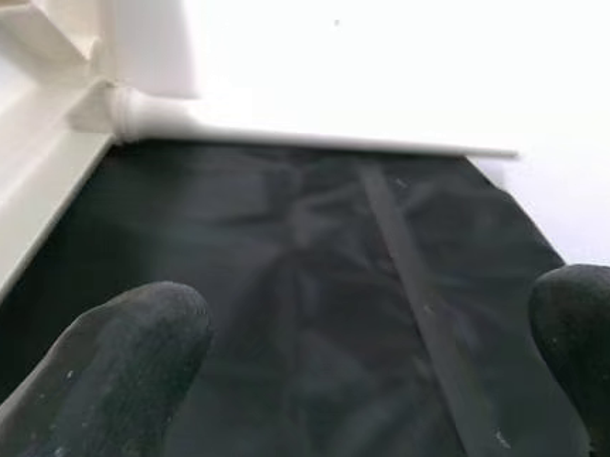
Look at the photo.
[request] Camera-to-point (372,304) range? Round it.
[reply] about 36 centimeters
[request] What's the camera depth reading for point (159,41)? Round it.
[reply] about 52 centimeters
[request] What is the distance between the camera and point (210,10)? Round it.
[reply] about 52 centimeters
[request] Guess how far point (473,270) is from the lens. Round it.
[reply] about 41 centimeters
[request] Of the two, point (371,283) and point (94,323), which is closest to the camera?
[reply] point (94,323)
